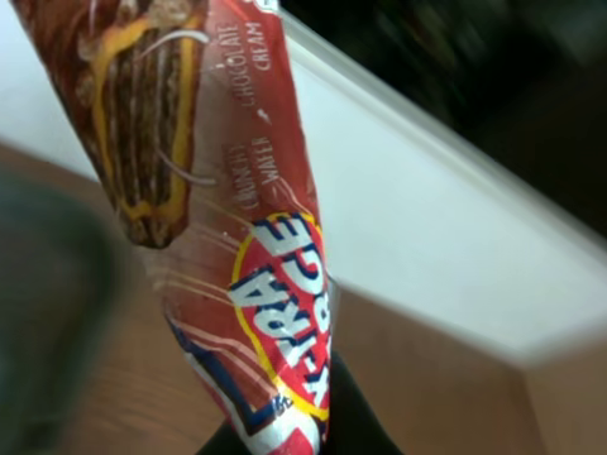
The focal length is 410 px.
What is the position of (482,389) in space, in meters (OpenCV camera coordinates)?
(0.428, 0.390, 0.986)

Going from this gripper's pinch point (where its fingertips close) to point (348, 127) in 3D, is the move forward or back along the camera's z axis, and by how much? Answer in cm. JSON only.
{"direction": "forward", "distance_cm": 48.6}

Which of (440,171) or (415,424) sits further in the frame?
(415,424)

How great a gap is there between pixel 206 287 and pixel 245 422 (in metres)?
0.021

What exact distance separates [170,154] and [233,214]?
0.013 meters

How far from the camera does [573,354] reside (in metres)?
1.055

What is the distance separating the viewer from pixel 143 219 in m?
0.063

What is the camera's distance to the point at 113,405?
50.9cm

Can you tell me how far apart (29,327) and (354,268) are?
1.833 ft

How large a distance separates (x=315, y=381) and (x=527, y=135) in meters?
1.119

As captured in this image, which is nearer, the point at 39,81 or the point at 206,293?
the point at 206,293

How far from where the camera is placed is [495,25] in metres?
1.846

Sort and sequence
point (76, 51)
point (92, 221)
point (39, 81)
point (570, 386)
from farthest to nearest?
point (570, 386)
point (92, 221)
point (39, 81)
point (76, 51)

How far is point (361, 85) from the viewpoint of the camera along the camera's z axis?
0.547 metres

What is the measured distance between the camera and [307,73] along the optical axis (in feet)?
1.720

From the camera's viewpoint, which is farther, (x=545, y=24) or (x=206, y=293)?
(x=545, y=24)

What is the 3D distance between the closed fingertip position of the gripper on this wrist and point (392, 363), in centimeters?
81.6

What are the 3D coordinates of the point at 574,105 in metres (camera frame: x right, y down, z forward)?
(0.602, -0.271, 0.917)

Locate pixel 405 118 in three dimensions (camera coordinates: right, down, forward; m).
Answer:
(0.143, -0.154, 0.581)

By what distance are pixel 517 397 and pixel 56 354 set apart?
106.2cm

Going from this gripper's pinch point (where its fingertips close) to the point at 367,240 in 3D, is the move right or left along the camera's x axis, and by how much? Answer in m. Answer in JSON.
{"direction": "right", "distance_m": 0.121}

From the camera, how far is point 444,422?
2.782 feet

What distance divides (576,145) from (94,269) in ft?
3.238

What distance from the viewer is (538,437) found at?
3.342 ft

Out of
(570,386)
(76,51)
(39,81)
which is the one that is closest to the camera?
(76,51)

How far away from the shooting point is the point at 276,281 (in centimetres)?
6.5

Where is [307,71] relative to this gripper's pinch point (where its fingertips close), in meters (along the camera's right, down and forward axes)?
(0.008, -0.232, 0.427)
